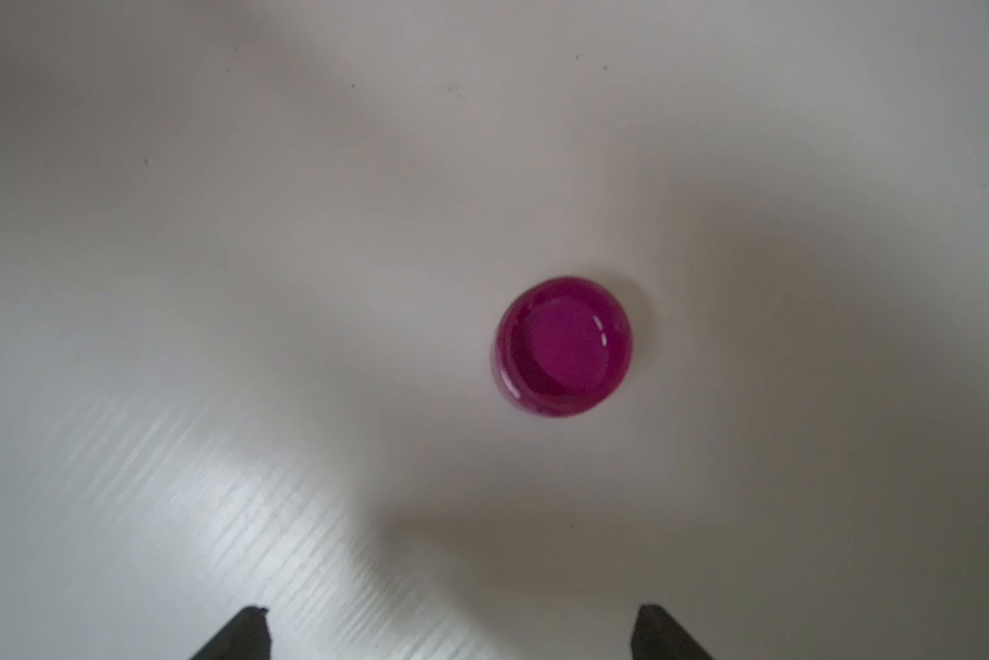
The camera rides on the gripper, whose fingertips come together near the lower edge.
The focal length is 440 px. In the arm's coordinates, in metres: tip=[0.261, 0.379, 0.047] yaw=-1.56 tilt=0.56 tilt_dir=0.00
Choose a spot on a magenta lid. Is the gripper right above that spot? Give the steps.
Magenta lid: at (562, 337)
Spot straight below the gripper: (445, 583)
Offset right in the picture ≈ 0.032 m
Offset up in the picture ≈ 0.067 m
Picture right, in the arm's axes = (cos(yaw), sin(yaw)) = (cos(-1.56), sin(-1.56)) = (0.011, -1.000)
Picture up, in the arm's axes = (-sin(yaw), cos(yaw)) = (1.000, 0.011)
Move = offset right × picture right + offset up × picture up = 0.032 × (0.011, -1.000) + 0.067 × (1.000, 0.011) = (0.067, -0.031) m
Goal = tip + move = (0.261, 0.379) + (0.067, -0.031) = (0.328, 0.348) m
Distance to move = √(0.067² + (-0.031)²) = 0.074 m
Lined up (within 0.02 m)? 0.074 ≥ 0.02, so no
